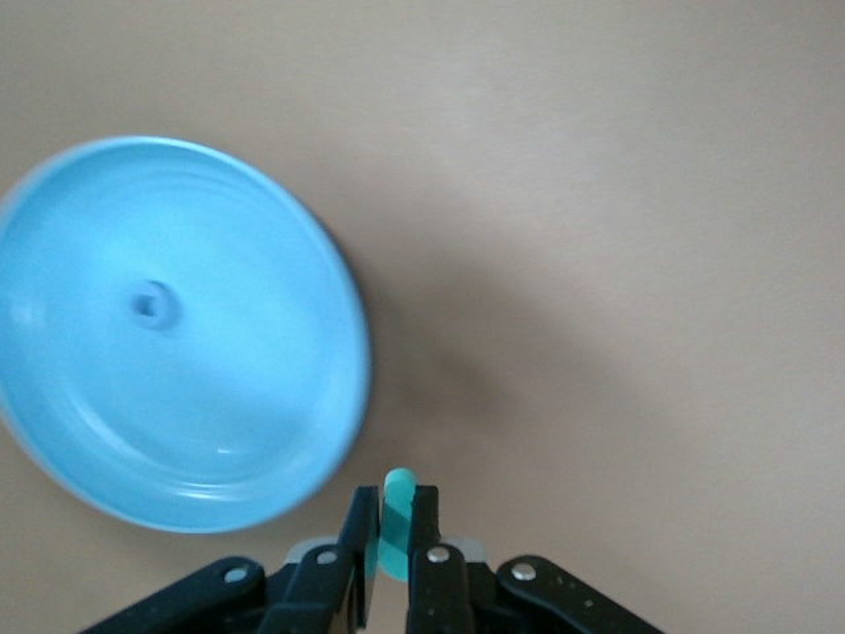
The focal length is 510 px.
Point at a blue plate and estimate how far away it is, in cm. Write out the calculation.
Pixel: (186, 349)
Edges: (184, 141), (184, 531)
Apparent span = 531 - 141 = 390 px
True span ≈ 19.5 cm
Depth = focal length * true span / apparent span = 510 * 19.5 / 390 = 25.5 cm
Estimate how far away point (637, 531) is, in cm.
26.6
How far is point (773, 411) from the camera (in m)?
0.245
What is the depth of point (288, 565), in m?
0.121
